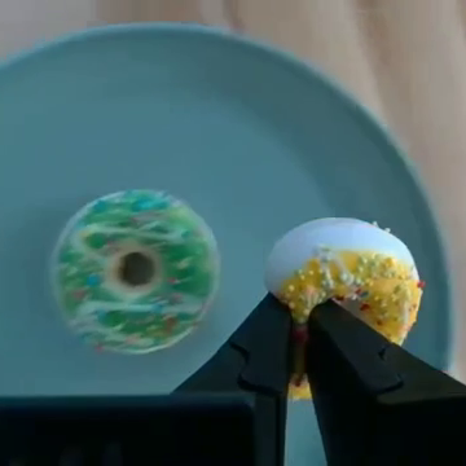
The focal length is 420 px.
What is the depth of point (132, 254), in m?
0.132
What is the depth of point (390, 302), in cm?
9.9
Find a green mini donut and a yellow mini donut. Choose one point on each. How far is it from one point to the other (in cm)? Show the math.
Green mini donut: pixel (136, 253), depth: about 13.2 cm
Yellow mini donut: pixel (339, 259), depth: about 9.7 cm
Difference across the image: about 5.7 cm
Depth difference = 13.2 - 9.7 = 3.5 cm
Total distance = sqrt(difference across the image^2 + depth difference^2) = sqrt(5.7^2 + 3.5^2) = 6.7 cm
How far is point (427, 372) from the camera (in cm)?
6.4
